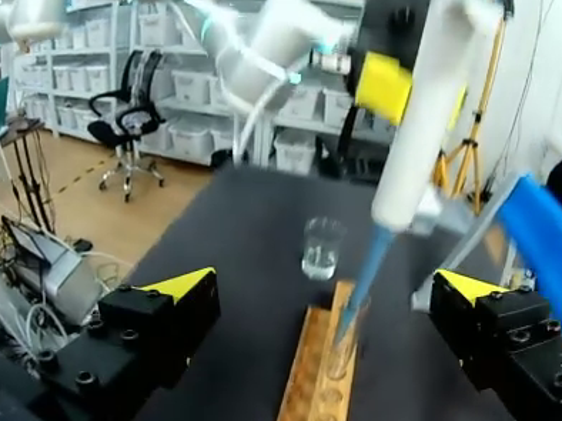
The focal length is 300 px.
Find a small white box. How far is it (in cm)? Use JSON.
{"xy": [338, 102], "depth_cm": 184.7}
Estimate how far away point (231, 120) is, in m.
2.321
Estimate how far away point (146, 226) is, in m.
1.557
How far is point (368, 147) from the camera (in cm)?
173.0
